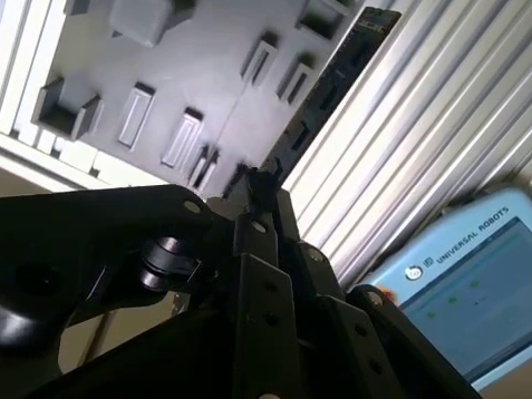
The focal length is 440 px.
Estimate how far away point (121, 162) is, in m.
0.425
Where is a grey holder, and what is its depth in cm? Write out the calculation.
Position in the image: (67, 123)
Opposite edges: (38, 96), (93, 122)
Apparent span = √((93 - 38)² + (122 - 96)²) = 61 px
Real span ≈ 4.8 cm
Depth = focal length · real span / apparent span = 440 · 4.8 / 61 = 34.6 cm
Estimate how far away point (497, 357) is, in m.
0.500
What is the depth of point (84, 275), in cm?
7.8
